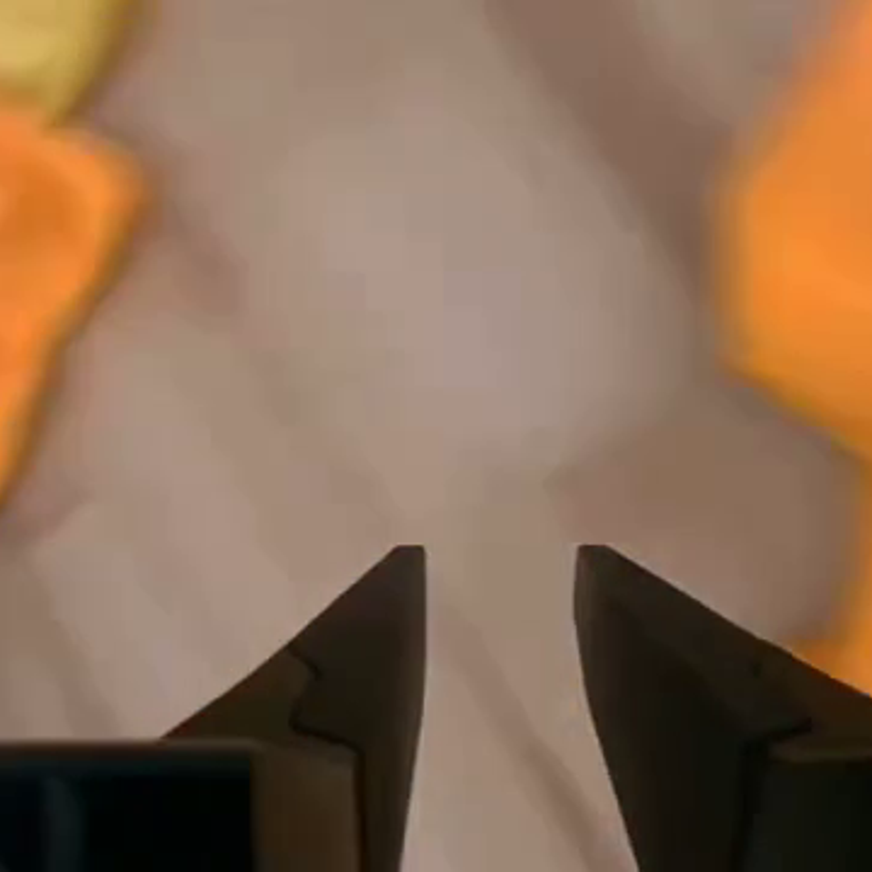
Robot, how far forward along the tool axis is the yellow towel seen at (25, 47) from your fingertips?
20.5 cm.
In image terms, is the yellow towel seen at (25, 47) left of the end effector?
Yes.
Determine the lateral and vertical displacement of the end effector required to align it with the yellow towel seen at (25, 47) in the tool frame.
15.6 cm to the left and 8.8 cm up.
